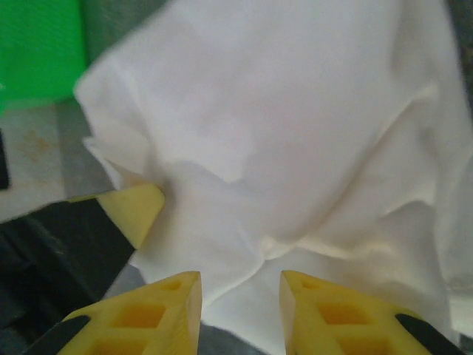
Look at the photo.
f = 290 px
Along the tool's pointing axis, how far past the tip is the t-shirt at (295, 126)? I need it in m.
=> Around 0.066 metres.
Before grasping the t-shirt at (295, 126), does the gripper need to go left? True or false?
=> False.
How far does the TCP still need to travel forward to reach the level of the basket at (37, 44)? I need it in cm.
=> Around 26.3 centimetres.
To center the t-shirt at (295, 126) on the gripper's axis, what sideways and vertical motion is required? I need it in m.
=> 0.026 metres right / 0.033 metres up.
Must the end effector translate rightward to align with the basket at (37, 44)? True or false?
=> False.
